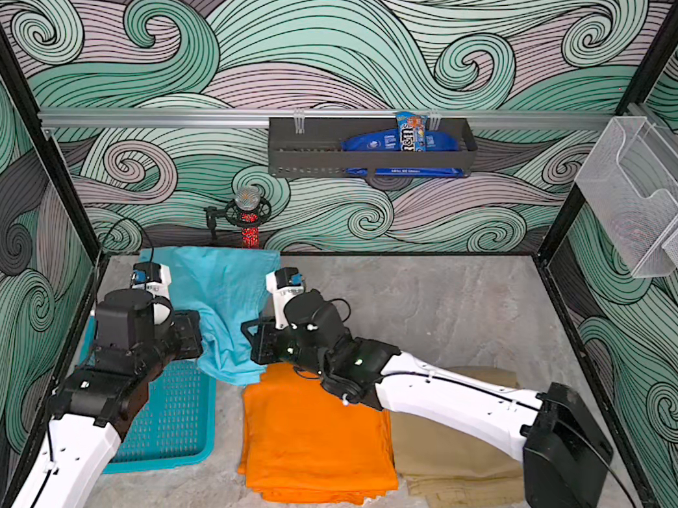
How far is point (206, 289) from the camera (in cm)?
87.4
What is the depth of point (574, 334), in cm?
113.7
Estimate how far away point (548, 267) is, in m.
1.27
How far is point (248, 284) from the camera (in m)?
0.83
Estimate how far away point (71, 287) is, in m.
1.16
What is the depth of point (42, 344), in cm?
103.0
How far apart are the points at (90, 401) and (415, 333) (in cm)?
76.0
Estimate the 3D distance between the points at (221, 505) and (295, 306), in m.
0.44
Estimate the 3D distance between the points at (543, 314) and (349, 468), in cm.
61.6
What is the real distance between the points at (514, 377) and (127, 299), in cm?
77.1
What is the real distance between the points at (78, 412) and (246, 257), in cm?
45.5
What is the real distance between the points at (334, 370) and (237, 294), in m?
0.27
